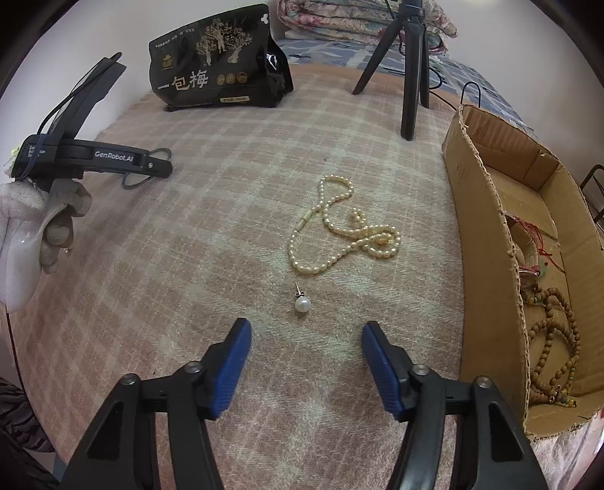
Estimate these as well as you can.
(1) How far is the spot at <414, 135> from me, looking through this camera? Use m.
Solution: It's roughly 0.215 meters from the lens.
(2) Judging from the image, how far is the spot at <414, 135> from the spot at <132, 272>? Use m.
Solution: My estimate is 0.310 meters.
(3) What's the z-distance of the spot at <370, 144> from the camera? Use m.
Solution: Its depth is about 0.200 meters.
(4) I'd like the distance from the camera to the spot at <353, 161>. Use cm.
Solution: The depth is 18.8 centimeters.
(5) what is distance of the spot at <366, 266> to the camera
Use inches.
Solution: Looks like 5.5 inches.
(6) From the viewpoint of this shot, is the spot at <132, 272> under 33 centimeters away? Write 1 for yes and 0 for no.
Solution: 1
